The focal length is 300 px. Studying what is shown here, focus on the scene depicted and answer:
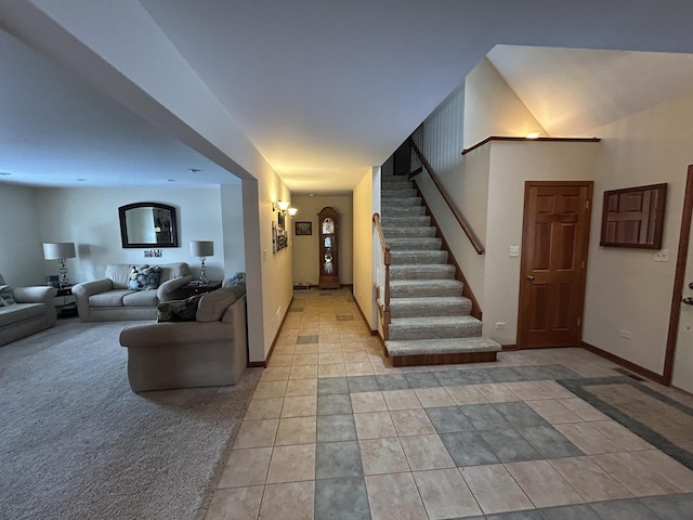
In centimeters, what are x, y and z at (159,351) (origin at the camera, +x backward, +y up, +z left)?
(-279, -86, 176)

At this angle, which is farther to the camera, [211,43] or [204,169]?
[204,169]

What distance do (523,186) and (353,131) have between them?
226 centimetres

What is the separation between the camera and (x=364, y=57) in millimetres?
1484

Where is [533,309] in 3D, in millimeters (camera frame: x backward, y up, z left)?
(-3686, -611, -2317)

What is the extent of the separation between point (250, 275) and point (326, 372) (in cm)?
131

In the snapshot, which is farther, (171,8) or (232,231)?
(232,231)

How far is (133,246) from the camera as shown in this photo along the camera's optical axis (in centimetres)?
574

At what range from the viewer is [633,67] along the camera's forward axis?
106 inches

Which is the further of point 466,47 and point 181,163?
point 181,163

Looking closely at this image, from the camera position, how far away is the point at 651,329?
9.67 feet

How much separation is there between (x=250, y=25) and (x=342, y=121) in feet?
3.90

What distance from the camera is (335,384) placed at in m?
2.92

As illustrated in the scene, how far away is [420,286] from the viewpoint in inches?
158

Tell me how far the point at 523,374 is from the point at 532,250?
4.79 ft

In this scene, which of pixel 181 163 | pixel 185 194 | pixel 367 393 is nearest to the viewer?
pixel 367 393

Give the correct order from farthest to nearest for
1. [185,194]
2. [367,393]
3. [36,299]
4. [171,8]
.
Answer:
[185,194] > [36,299] > [367,393] > [171,8]

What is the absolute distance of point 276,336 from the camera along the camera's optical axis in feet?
13.4

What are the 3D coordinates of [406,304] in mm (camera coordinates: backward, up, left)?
(-3789, -573, -766)

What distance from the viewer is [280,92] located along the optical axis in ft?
6.05

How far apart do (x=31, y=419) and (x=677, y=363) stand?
5621 millimetres

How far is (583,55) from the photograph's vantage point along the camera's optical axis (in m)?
2.95

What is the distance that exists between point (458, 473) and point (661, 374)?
8.34 feet
